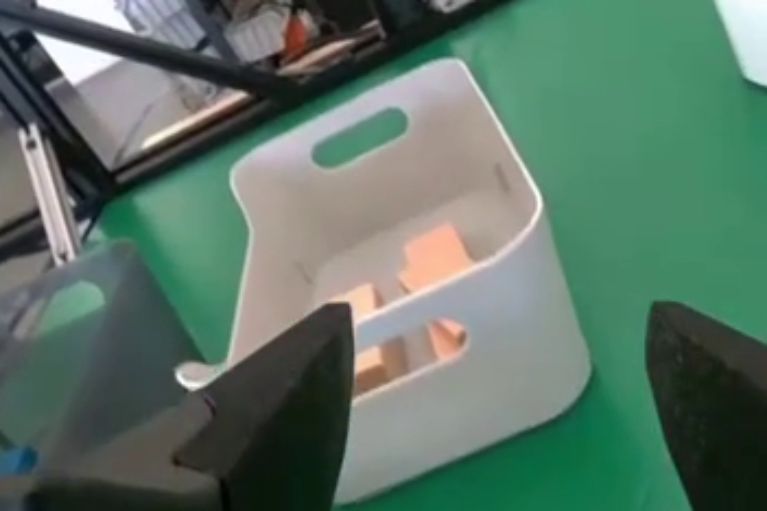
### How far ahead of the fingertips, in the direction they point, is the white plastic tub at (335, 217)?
10.8in

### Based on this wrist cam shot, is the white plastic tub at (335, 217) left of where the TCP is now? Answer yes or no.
yes

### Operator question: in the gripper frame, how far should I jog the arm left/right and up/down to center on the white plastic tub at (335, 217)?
left 2.5in / down 3.5in

